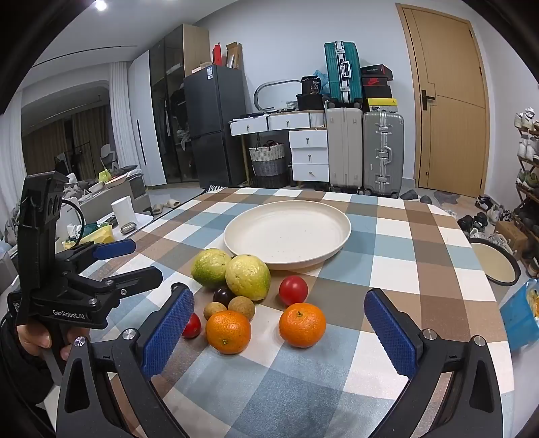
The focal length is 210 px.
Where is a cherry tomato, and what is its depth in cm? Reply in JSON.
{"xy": [292, 289], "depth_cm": 19.8}
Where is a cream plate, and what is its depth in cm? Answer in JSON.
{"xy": [290, 235], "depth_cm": 33.6}
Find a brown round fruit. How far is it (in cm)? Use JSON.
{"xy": [240, 305], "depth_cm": 18.4}
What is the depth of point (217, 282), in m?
0.224
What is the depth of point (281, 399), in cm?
12.3
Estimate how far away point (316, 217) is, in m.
0.371
